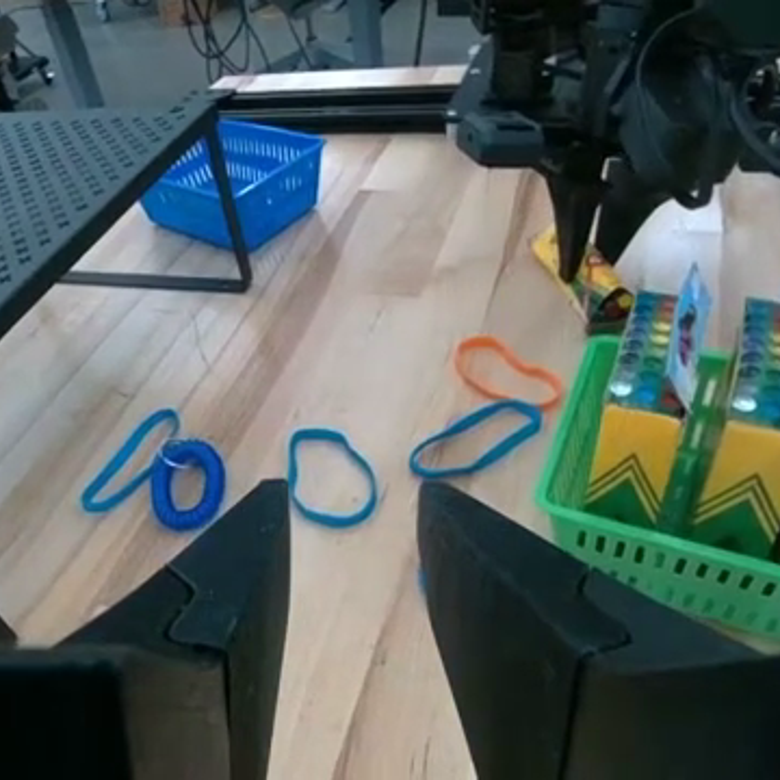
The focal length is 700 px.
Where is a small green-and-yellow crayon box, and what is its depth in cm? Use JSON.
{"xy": [651, 388], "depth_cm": 24.2}
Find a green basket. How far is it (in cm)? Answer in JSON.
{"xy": [752, 594], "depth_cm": 24.8}
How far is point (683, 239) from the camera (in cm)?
47.7
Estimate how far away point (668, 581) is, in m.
0.27
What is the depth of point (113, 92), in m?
3.39
